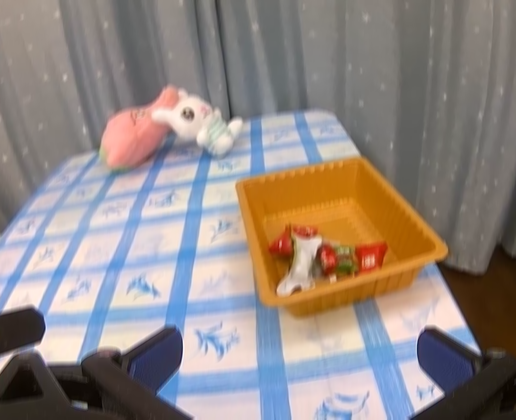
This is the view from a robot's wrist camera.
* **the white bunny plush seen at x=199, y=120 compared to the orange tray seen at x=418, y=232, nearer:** the orange tray
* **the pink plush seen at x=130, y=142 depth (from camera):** 777 millimetres
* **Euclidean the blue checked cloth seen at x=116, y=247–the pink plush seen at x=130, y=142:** 286 millimetres
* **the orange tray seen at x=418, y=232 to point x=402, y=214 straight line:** 42 millimetres
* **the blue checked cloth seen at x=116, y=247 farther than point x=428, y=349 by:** 483 millimetres
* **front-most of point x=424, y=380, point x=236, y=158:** point x=424, y=380
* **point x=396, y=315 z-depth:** 384 millimetres
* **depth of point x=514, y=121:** 956 millimetres
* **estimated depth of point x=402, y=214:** 446 millimetres
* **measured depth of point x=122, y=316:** 455 millimetres
